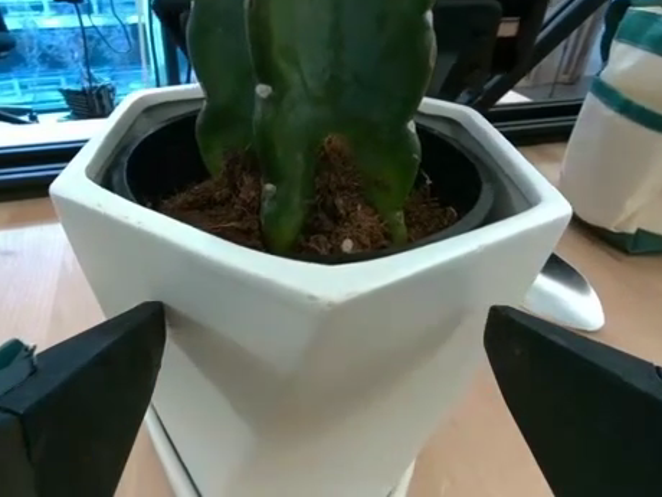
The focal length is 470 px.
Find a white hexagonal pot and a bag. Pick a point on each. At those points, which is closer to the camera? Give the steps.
White hexagonal pot: pixel (323, 355), depth ≈ 9.1 cm
Bag: pixel (648, 167), depth ≈ 28.9 cm
Depths: 9.1 < 28.9
Closer: white hexagonal pot
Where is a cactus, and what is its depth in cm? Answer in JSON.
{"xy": [338, 38], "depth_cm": 9.5}
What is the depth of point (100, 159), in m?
0.125
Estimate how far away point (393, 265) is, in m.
0.089
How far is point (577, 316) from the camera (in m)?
0.270
